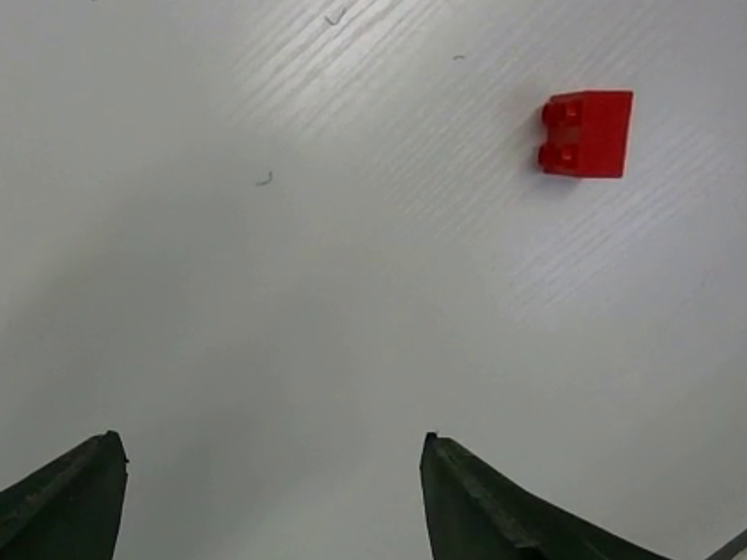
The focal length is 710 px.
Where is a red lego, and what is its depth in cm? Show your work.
Pixel: (589, 123)
Edge pixels: (580, 177), (589, 93)
Size in pixels = √((589 - 580)² + (177 - 93)²) = 84 px
Physical size ≈ 3.0 cm
Depth = focal length × physical size / size in pixels = 710 × 3.0 / 84 = 25.4 cm
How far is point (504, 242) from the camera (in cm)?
30.3
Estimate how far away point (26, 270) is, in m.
0.295
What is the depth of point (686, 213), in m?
0.305
